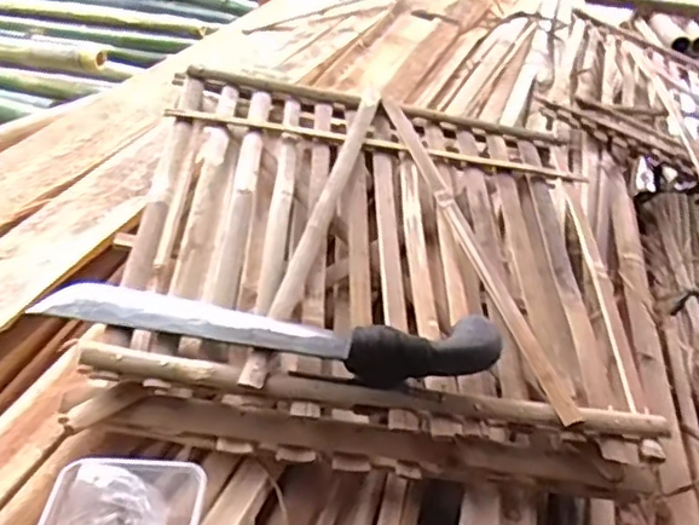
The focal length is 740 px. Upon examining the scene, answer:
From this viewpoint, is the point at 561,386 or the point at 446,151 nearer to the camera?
the point at 561,386

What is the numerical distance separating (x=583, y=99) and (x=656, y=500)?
68.0cm

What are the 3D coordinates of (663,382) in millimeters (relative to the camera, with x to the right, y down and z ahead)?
(334, 128, 785)

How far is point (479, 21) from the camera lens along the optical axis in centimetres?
142.6

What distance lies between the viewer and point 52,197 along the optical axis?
0.833 m

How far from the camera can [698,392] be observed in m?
0.834

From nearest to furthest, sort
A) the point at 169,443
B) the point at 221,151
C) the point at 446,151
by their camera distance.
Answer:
the point at 169,443 → the point at 221,151 → the point at 446,151

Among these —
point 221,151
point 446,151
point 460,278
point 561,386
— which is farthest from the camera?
point 446,151

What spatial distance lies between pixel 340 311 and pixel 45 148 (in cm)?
44.6

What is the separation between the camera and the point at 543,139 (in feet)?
3.222

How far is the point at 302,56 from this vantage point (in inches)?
48.01

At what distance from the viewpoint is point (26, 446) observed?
0.571 m

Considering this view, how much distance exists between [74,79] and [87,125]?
1360mm

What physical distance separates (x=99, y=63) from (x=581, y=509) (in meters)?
1.967

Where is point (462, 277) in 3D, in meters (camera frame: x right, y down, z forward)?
(0.114, 0.015, 0.742)

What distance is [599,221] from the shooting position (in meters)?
0.960

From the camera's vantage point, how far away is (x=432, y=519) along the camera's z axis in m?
0.625

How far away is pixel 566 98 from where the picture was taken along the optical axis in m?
1.156

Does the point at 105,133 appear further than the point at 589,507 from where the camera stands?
Yes

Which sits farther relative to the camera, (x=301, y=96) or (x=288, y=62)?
(x=288, y=62)

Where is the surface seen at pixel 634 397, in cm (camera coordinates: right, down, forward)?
(25.7, 12.2, 66.6)

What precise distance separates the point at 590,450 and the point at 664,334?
0.331 m

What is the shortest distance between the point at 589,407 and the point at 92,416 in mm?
420
